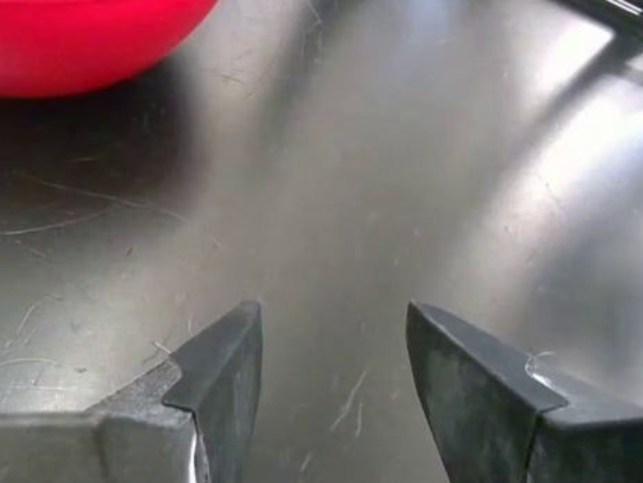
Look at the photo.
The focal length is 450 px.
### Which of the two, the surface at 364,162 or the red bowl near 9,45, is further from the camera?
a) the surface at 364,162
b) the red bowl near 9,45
a)

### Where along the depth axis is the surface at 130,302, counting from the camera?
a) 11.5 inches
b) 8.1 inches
b)

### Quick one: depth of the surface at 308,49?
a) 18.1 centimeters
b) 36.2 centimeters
b)

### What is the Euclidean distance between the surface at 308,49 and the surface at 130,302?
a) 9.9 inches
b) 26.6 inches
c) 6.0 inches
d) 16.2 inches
a)

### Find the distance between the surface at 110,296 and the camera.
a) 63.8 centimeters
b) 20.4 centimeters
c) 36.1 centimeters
b)

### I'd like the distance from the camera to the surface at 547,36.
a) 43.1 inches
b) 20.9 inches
b)

